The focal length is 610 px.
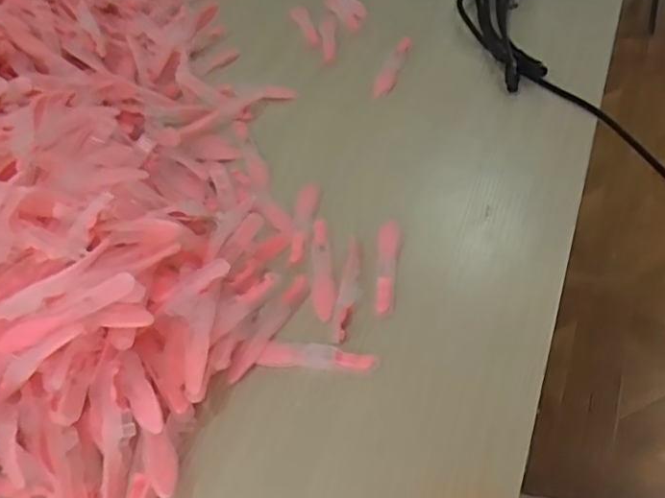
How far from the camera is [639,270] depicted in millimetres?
1183

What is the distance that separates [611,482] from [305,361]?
871mm

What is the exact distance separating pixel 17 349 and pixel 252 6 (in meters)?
0.478

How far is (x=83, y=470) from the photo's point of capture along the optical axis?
32.2 cm

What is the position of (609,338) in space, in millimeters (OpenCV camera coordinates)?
(524, 169, 1110)

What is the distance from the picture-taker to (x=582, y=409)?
1.068 metres

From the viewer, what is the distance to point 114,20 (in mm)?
600

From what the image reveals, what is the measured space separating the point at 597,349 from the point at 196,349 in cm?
96.3

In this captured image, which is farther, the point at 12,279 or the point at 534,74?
the point at 534,74

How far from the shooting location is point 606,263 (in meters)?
1.201

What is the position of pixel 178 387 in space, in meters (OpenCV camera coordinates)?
(-0.082, 0.074, 0.333)

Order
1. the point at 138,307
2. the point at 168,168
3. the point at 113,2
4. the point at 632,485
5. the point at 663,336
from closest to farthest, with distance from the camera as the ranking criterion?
1. the point at 138,307
2. the point at 168,168
3. the point at 113,2
4. the point at 632,485
5. the point at 663,336

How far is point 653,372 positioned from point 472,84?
81.8 cm

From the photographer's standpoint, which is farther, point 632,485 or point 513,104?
point 632,485

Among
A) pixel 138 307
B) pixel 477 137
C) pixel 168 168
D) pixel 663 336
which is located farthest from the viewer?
pixel 663 336

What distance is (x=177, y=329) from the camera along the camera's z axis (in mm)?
352

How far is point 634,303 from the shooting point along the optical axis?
1205 millimetres

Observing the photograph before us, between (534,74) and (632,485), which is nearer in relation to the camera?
(534,74)

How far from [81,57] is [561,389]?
3.086 feet

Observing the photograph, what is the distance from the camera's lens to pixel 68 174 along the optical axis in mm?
385

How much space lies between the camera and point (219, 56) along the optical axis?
60.0cm

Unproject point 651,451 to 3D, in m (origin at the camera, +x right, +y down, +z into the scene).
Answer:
(0.548, 0.349, 0.998)
